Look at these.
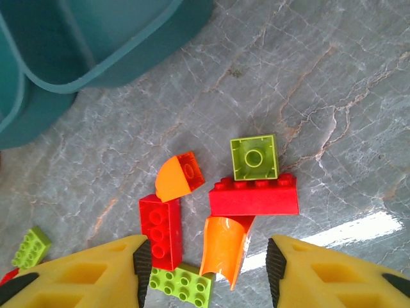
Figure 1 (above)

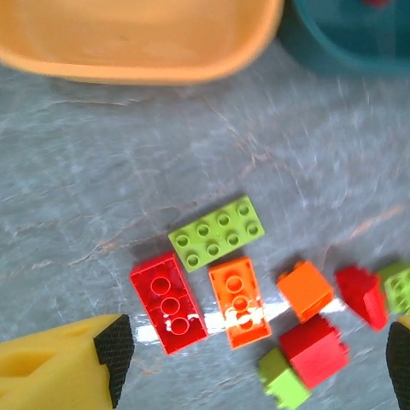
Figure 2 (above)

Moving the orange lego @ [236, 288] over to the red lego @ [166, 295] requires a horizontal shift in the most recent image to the left.
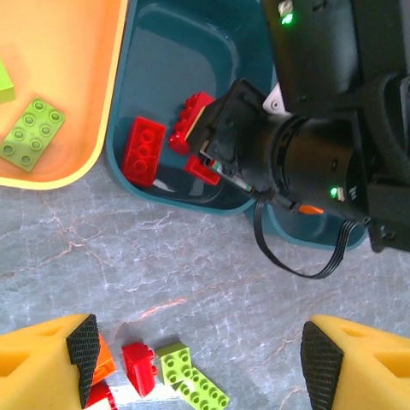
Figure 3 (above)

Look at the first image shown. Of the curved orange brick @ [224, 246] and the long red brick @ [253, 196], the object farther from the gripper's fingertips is the curved orange brick.
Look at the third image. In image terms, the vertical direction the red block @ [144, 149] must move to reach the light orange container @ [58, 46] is up.
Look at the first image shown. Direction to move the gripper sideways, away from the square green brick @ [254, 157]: left.
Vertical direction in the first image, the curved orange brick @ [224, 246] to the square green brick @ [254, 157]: up.
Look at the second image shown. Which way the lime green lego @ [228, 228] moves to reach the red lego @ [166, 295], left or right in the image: left.
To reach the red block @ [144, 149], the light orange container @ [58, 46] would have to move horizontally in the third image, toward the right.
